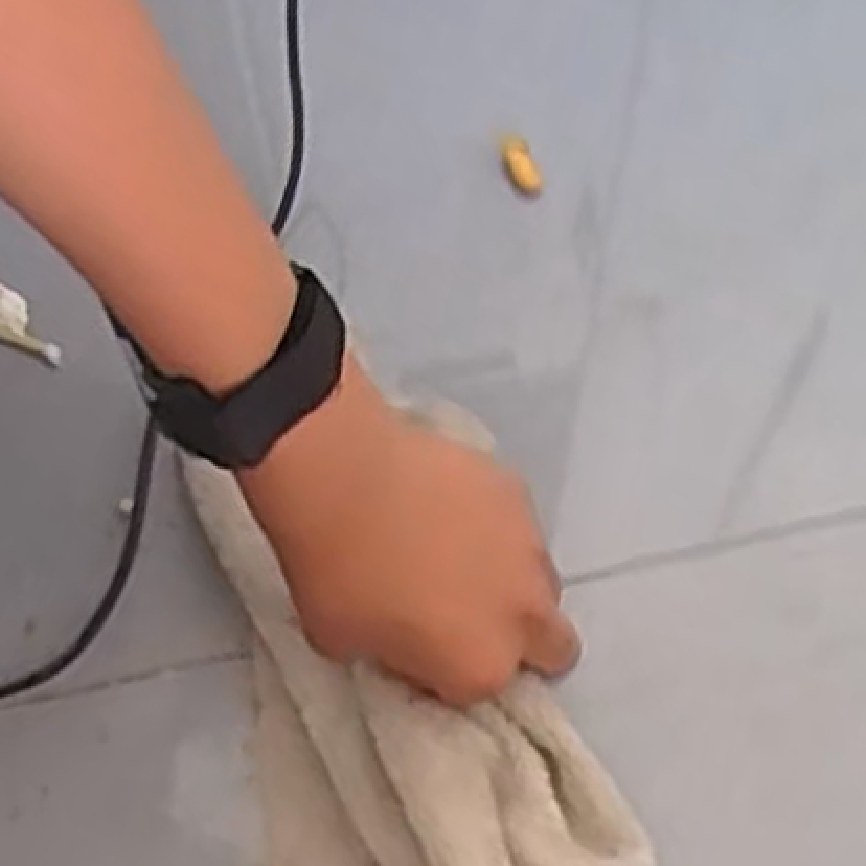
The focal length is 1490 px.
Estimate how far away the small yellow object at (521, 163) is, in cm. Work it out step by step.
Edge pixels: (506, 137), (536, 197)
True span ~ 3.1 cm
Apparent span = sqrt((536 - 506)**2 + (197 - 137)**2) = 67 px
Depth = focal length * true span / apparent span = 1490 * 3.1 / 67 = 68.9 cm
